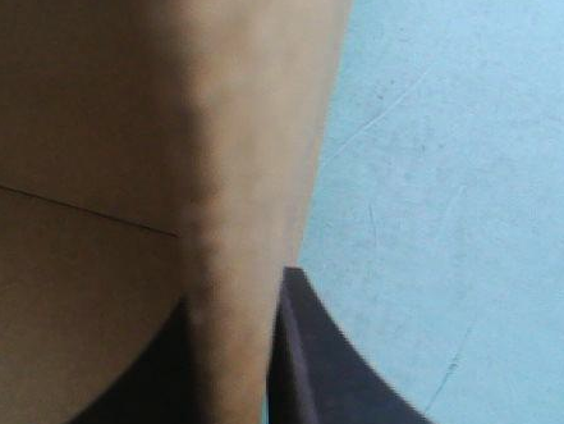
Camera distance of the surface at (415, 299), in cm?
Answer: ~22.5 cm
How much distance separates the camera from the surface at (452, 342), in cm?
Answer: ~21.9 cm
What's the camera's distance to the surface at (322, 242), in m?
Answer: ~0.233 m
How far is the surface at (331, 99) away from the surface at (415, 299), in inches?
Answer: ~3.5 in
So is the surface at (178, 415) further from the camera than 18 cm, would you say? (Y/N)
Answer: N
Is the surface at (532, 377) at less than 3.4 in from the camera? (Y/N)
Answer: N
